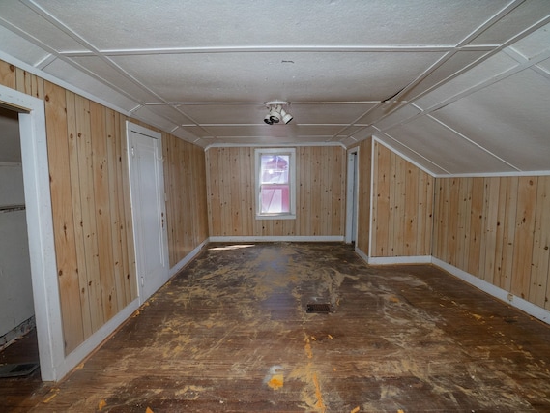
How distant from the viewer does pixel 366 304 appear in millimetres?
2971

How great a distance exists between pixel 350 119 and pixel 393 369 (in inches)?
111

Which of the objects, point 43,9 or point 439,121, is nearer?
point 43,9

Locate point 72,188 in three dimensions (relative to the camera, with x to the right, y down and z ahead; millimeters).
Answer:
(-1616, -145, 1962)

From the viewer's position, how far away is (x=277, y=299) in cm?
311

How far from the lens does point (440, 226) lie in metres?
4.15

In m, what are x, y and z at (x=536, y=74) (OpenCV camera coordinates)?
(1.62, -0.81, 1.59)

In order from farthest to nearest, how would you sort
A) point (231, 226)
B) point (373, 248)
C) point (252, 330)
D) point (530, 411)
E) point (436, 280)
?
1. point (231, 226)
2. point (373, 248)
3. point (436, 280)
4. point (252, 330)
5. point (530, 411)

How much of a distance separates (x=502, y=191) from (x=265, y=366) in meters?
3.31

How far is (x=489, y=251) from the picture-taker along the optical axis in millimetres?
3225

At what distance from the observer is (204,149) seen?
227 inches

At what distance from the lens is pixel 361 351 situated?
7.06 feet

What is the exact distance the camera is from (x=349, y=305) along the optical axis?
2959 mm

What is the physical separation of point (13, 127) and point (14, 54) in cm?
82

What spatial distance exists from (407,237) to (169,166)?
4104 millimetres

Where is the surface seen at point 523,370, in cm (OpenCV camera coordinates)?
(186, 123, 192)

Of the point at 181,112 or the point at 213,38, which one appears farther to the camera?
the point at 181,112

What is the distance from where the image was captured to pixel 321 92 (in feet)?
7.56

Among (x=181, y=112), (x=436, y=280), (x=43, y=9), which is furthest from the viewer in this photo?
(x=436, y=280)

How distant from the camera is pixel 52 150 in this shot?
1.79m

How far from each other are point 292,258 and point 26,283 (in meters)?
3.62

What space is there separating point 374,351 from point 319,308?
0.82 metres

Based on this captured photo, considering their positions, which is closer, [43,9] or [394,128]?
[43,9]
